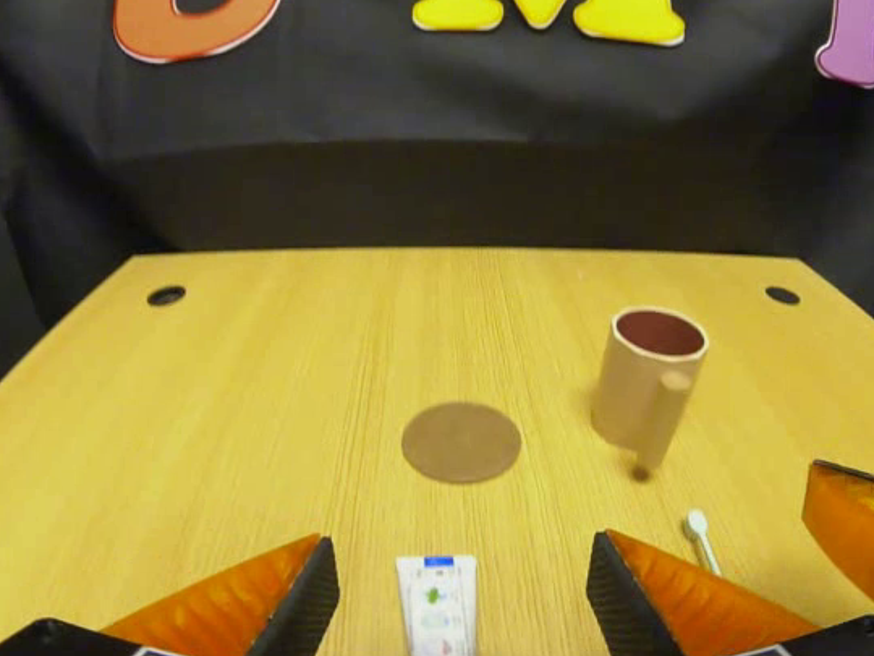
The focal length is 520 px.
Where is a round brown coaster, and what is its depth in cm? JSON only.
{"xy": [462, 443], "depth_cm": 37.9}
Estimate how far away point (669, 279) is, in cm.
62.5
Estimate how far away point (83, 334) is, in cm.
47.1
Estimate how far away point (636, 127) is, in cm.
59.5
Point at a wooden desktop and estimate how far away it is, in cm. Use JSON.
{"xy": [201, 425], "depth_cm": 37.8}
